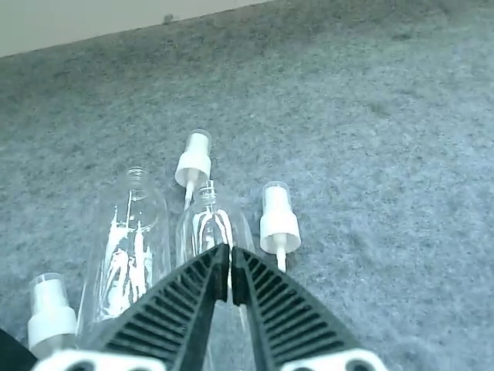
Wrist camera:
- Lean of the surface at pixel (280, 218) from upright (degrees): 80°
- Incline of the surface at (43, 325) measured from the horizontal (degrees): 11°
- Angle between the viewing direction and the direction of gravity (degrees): 39°
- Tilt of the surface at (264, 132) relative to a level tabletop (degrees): 0°
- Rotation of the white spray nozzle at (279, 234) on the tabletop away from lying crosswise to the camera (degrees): 87°
